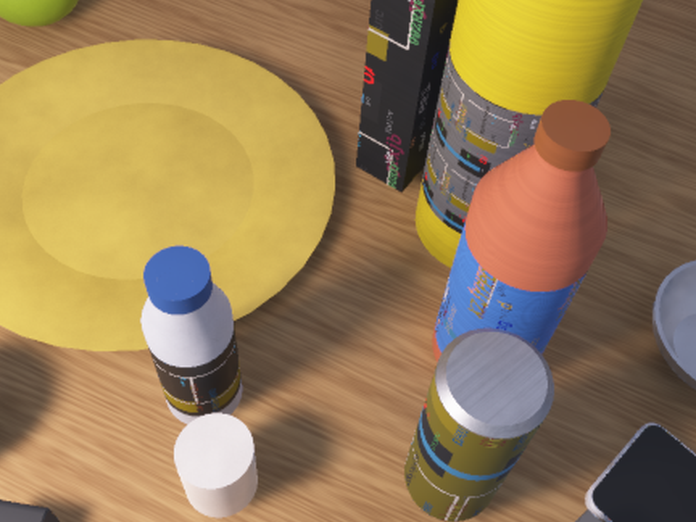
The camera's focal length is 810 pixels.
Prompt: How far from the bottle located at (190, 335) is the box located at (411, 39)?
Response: 21.2 centimetres

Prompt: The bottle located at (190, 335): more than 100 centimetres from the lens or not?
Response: no

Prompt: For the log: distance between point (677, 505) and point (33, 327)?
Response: 38.7 centimetres

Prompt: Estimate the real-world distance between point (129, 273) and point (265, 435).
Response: 14.0 centimetres

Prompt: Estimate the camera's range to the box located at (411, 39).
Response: 46.3 centimetres

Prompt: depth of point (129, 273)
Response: 52.1 centimetres

